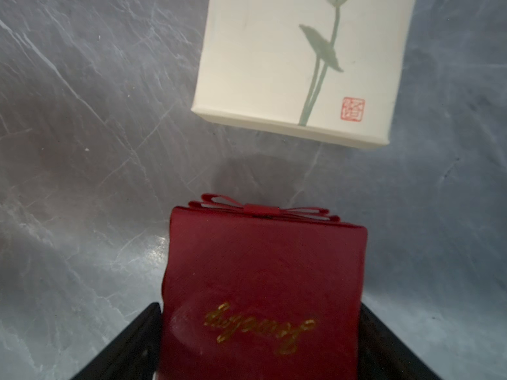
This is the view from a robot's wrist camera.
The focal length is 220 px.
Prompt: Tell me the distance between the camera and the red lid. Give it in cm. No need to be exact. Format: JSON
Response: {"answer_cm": 9}

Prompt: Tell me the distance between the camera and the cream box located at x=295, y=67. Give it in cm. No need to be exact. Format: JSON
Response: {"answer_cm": 9}

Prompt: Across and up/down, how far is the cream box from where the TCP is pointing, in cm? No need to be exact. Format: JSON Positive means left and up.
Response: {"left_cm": -2, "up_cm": 9}

